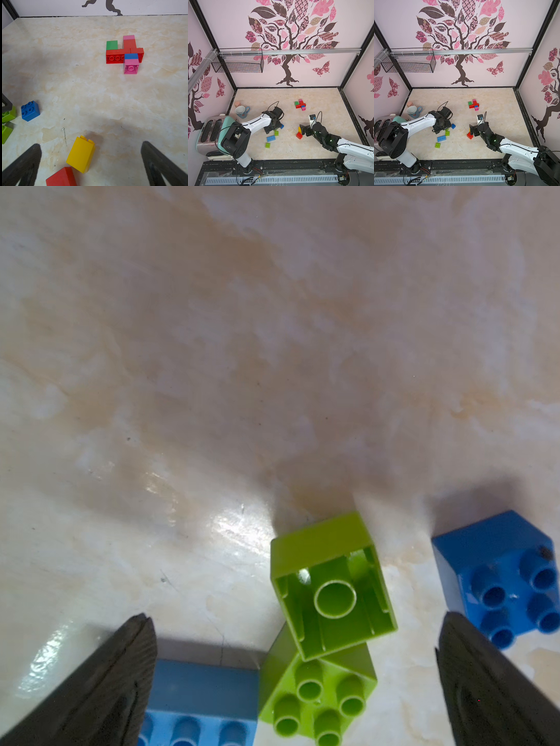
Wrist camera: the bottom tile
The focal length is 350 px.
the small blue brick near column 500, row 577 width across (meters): 0.030
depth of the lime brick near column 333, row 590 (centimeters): 11.1
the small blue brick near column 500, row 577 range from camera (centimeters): 11.1
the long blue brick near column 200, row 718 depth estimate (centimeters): 11.9
